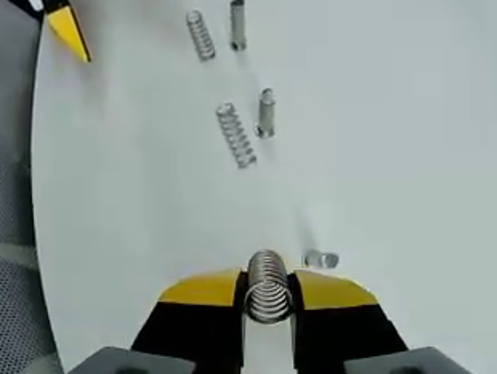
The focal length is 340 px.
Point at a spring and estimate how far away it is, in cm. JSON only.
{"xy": [231, 127], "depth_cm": 28.1}
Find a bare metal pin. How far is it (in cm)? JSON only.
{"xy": [238, 28], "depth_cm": 28.4}
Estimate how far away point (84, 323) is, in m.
0.208
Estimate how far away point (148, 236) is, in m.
0.241
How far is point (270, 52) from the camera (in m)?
0.316
